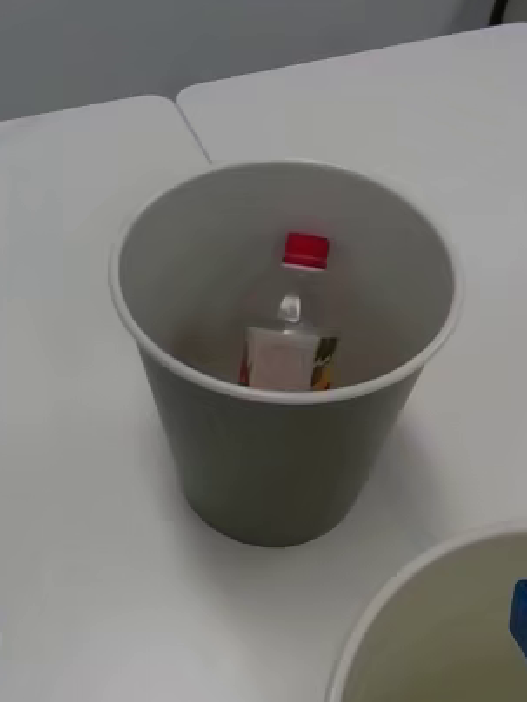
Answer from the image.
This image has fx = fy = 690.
(1) Are the camera and the gray bin located at (x=275, y=464) less than 10 inches apart? (Y/N)
Solution: N.
(2) Estimate the true distance between the gray bin located at (x=275, y=464) and pixel (x=181, y=607).
Solution: Around 6.4 inches, point to point.
(3) Which of pixel (x=230, y=143) and pixel (x=136, y=284) is at the front, depth-wise?
Solution: Pixel (x=136, y=284) sits closer.
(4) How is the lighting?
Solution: Somewhat dim, with soft shadows
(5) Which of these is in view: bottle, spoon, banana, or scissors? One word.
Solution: Bottle
(6) Give me the direct distance from pixel (x=239, y=96) to pixel (x=25, y=18).
Solution: Close to 35.3 inches.
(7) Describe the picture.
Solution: A clear bottle with a red cap sits inside a gray bin on a white table, with part of another bin at the lower right.
